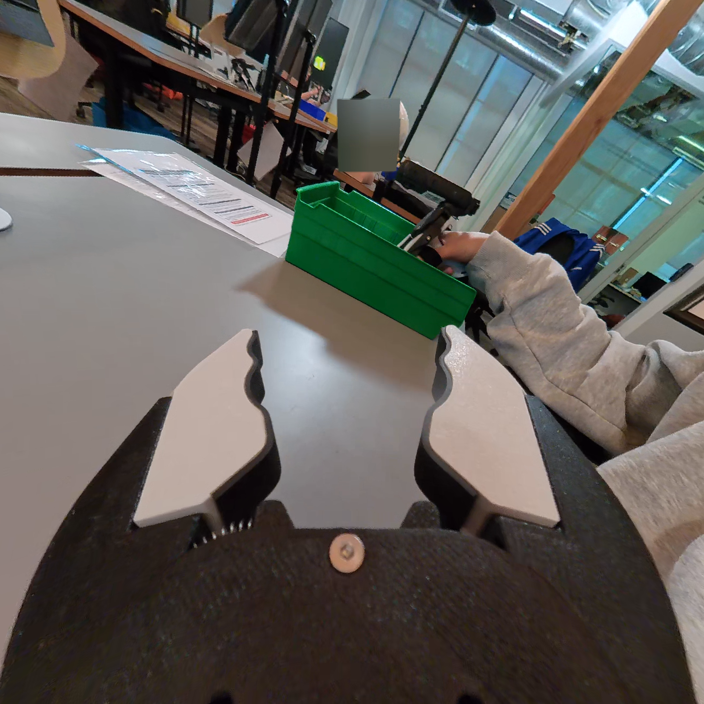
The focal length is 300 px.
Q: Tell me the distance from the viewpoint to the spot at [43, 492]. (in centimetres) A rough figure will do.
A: The spot at [43, 492] lies at roughly 15 centimetres from the camera.
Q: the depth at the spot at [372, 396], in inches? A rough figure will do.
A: The camera sees the spot at [372, 396] at a depth of 12 inches.
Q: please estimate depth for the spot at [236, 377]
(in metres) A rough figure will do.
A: Measured from the camera, the spot at [236, 377] is 0.10 metres away.
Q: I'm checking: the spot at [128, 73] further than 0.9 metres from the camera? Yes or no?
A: Yes
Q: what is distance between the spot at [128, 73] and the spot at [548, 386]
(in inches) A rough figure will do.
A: The spot at [128, 73] and the spot at [548, 386] are 116 inches apart.
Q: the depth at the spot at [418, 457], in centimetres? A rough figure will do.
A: The spot at [418, 457] lies at roughly 8 centimetres from the camera.
